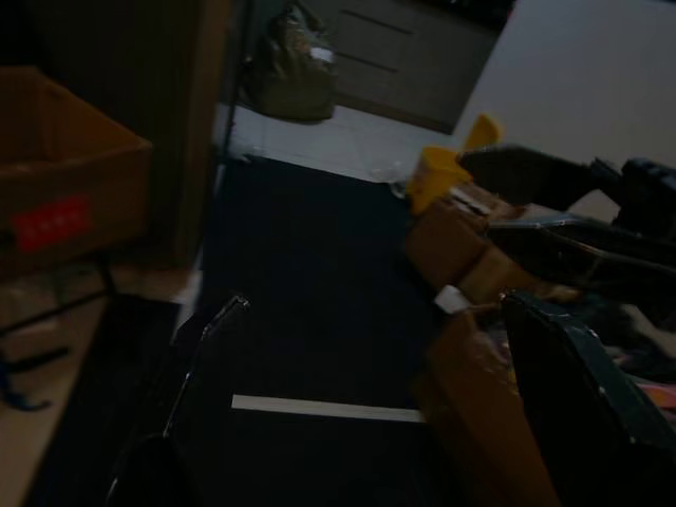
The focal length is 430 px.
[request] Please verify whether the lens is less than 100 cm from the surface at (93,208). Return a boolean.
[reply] true
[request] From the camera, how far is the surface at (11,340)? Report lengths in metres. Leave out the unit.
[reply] 0.868
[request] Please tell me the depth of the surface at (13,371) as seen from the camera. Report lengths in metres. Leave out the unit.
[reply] 0.832
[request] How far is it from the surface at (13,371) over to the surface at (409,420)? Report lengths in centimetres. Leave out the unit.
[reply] 83.1
